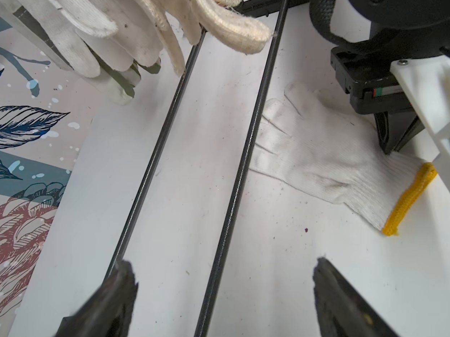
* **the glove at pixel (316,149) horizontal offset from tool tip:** 11.4 cm right.
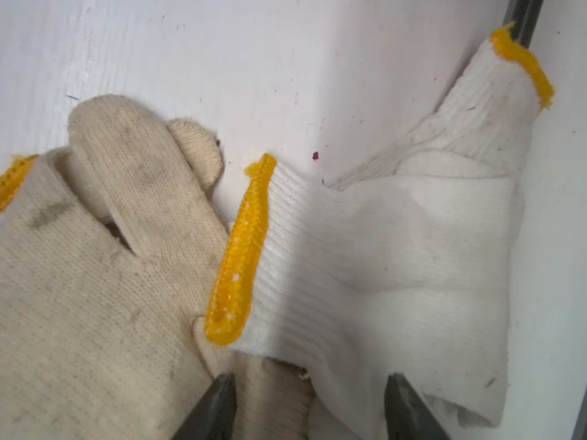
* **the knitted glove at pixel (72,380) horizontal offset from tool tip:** 7.1 cm left.
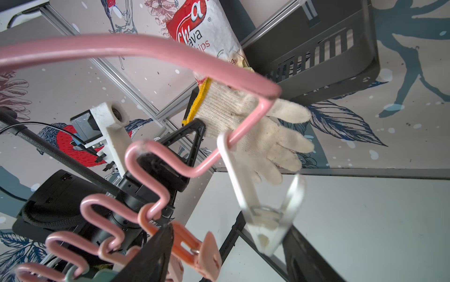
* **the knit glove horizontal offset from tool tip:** 0.6 cm left.
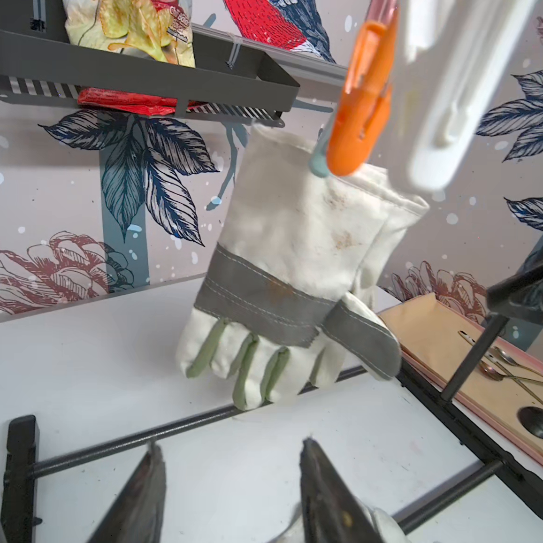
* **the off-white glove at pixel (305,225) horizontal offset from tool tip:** 5.7 cm right.
